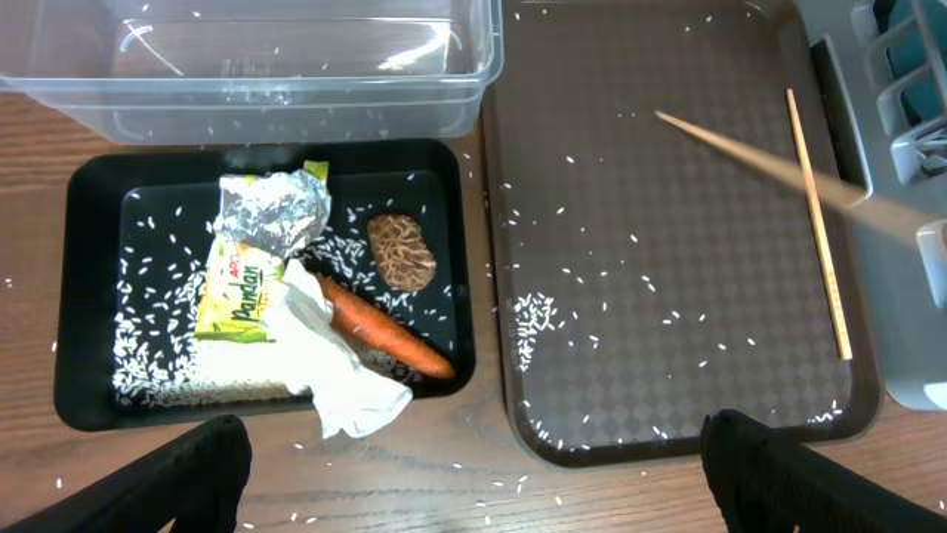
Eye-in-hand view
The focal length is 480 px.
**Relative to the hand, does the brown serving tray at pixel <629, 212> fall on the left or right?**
right

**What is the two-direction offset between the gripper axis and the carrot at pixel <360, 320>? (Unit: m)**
0.082 to the left and 0.110 down

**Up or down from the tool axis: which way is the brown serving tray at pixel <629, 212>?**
down

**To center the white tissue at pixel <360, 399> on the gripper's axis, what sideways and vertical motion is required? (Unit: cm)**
7.1 to the left and 12.9 down

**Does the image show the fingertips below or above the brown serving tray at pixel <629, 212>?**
below

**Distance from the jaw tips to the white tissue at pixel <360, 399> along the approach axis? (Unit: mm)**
156

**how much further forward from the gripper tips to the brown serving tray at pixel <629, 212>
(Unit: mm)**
306

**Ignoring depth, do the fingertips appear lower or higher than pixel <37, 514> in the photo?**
higher

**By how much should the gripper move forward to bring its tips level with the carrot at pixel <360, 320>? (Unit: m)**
0.216

